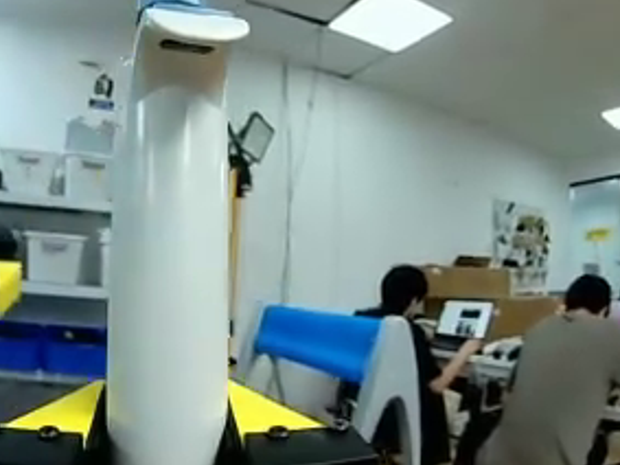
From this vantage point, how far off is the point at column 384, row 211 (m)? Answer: I'd say 3.662 m.
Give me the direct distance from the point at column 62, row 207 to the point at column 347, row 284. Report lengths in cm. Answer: About 208.3 cm.
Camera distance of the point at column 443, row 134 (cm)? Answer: 416.4 cm.
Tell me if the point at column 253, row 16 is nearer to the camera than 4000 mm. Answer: Yes
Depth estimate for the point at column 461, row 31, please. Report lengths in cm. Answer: 280.3 cm, roughly.
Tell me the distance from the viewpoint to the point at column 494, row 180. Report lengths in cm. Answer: Close to 455.0 cm.
